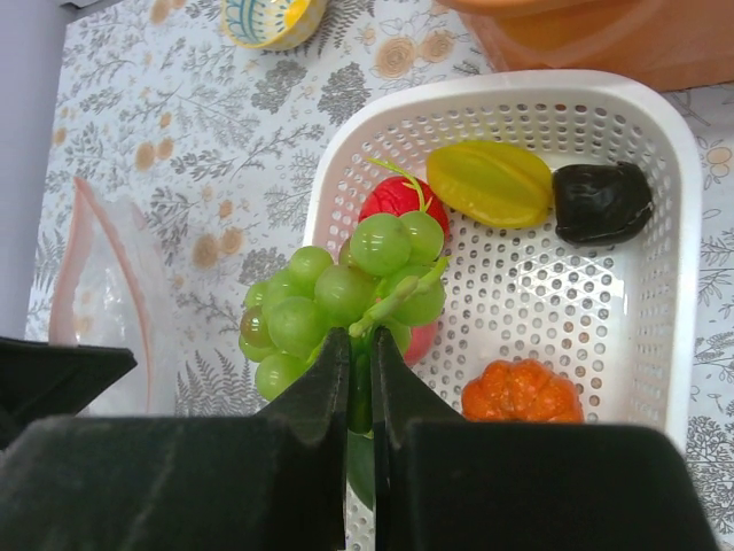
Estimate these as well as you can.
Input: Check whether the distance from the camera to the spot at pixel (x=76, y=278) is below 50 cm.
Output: Yes
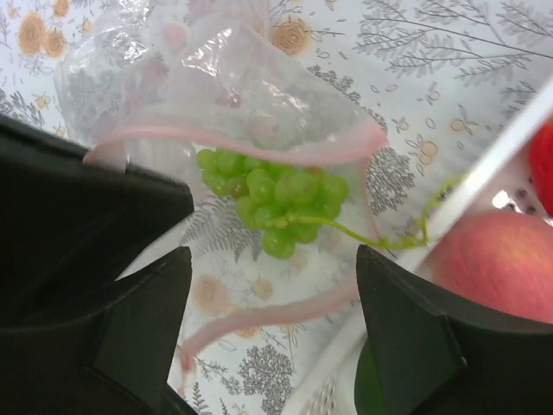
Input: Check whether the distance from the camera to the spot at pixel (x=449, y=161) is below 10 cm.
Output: No
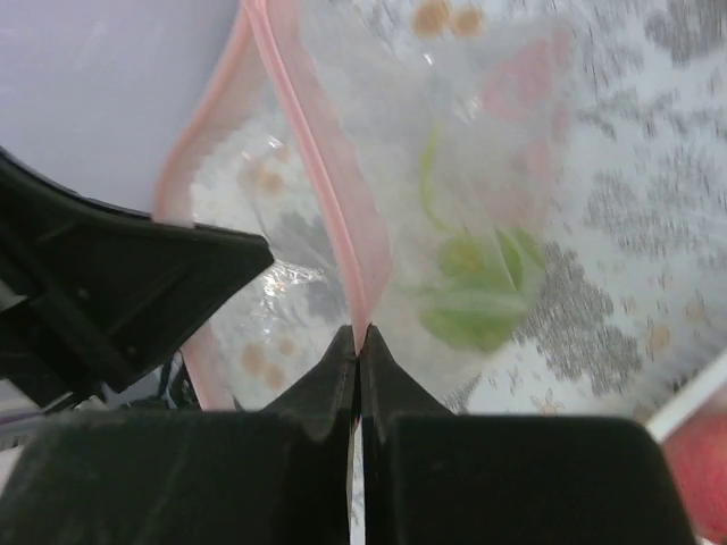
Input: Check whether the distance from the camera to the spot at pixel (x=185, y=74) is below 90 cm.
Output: Yes
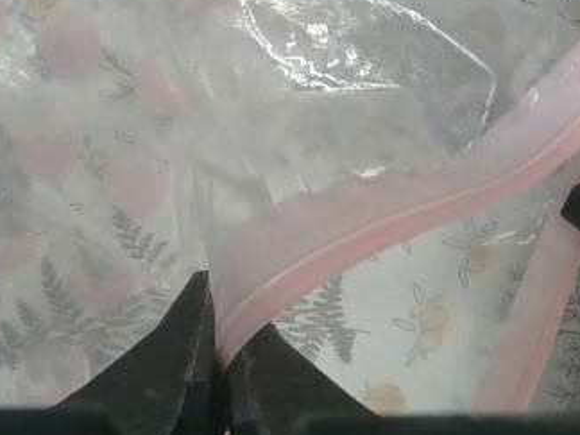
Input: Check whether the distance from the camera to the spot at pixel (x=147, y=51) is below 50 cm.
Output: Yes
